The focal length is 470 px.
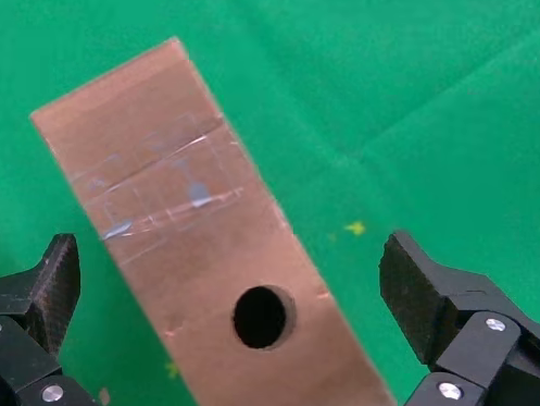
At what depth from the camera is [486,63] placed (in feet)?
1.39

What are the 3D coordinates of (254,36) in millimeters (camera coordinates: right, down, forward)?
(-13, -132, 382)

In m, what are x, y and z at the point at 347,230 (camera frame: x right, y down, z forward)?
(0.060, 0.022, 0.395)

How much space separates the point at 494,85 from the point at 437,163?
0.270ft

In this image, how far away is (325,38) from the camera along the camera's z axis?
395 millimetres

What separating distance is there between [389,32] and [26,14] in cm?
28.8

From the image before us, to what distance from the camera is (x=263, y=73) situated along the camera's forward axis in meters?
0.38

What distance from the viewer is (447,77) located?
0.42 meters

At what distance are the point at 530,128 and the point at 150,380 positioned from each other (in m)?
0.38

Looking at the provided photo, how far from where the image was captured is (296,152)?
387mm

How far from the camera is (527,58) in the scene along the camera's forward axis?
17.02 inches

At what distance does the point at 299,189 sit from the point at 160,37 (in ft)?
0.53

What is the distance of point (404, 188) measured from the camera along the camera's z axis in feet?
1.33

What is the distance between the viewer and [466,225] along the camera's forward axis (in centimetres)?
41.6

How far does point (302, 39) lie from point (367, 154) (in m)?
0.11

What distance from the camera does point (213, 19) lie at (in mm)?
375

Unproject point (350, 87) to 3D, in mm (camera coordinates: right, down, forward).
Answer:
(63, -93, 399)

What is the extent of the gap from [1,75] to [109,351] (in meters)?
0.23
